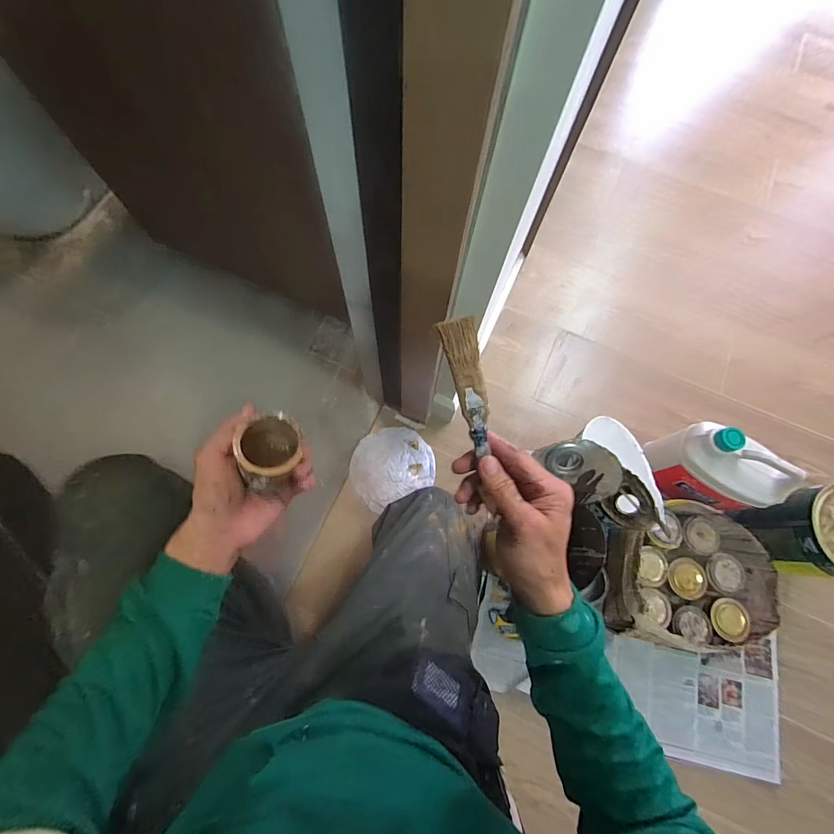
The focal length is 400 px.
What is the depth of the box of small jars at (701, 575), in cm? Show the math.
Edge pixels: (623, 597), (778, 597)
Real span ≈ 30.1 cm
Apparent span = 778 - 623 = 155 px
Depth = focal length · real span / apparent span = 400 · 30.1 / 155 = 77.7 cm
